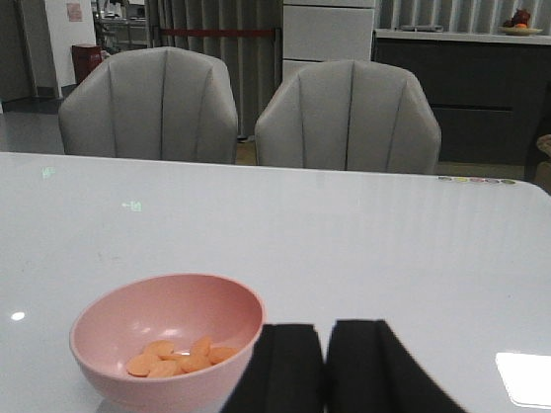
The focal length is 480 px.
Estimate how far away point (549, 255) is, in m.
0.603
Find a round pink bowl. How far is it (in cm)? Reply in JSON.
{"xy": [183, 306], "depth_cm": 41.3}
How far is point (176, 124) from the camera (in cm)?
134.4
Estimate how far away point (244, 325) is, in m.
0.402
